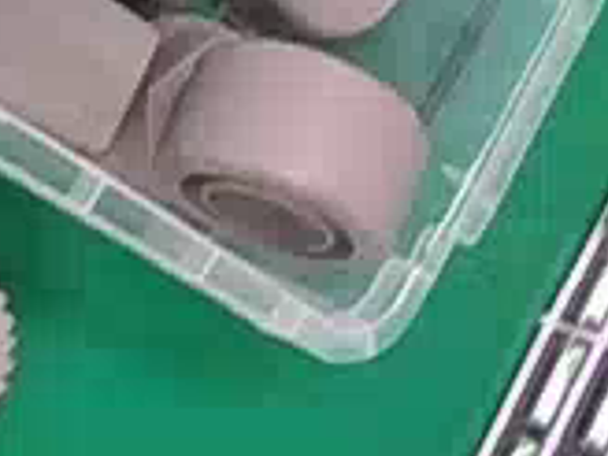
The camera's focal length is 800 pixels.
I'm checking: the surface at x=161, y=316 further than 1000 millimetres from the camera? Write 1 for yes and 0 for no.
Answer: 0
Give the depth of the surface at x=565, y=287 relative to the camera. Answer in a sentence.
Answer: The camera sees the surface at x=565, y=287 at a depth of 635 millimetres.
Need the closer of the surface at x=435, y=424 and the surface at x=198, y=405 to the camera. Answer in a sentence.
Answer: For the surface at x=435, y=424 versus the surface at x=198, y=405, closer to the camera is the surface at x=198, y=405.
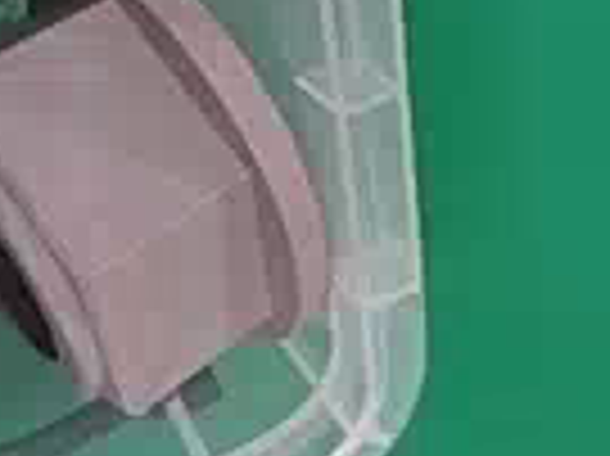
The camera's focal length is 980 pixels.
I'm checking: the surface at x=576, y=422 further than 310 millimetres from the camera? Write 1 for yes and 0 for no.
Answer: 1
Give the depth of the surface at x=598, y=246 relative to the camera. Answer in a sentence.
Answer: The camera sees the surface at x=598, y=246 at a depth of 458 millimetres.
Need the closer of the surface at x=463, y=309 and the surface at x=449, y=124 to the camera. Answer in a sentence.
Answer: For the surface at x=463, y=309 versus the surface at x=449, y=124, closer to the camera is the surface at x=449, y=124.
